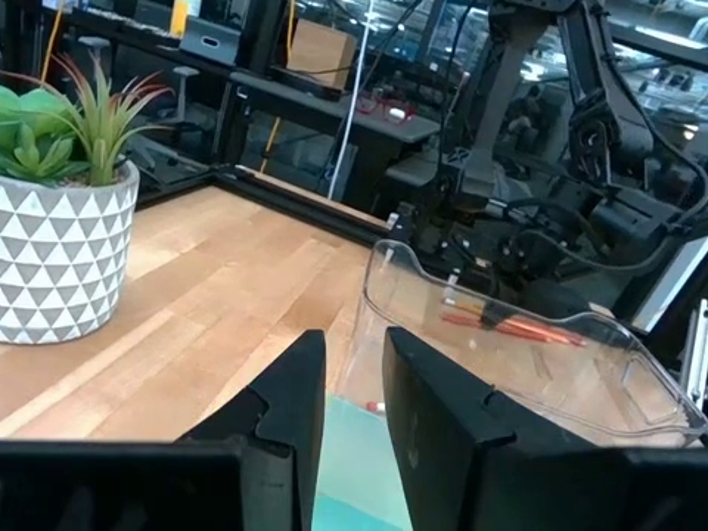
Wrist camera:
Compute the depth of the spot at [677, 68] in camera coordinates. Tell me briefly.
Estimated at 332.8 centimetres.
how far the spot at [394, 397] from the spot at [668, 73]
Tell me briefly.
Just about 406.4 centimetres.
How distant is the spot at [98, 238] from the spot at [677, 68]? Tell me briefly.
About 400.0 centimetres apart.
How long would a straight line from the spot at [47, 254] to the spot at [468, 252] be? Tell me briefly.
About 57.2 centimetres.
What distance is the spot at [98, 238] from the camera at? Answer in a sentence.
I'd say 31.4 centimetres.
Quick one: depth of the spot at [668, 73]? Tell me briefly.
About 334.1 centimetres.
